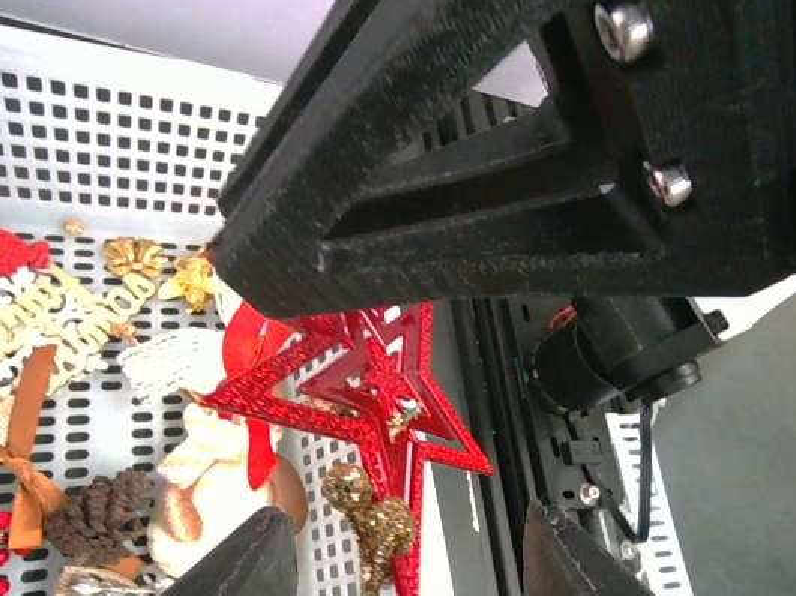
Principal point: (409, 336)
Camera-frame coordinates of the pine cone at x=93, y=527 (x right, y down, z forward), in centimetres?
=> (-14.0, 8.5, 25.8)
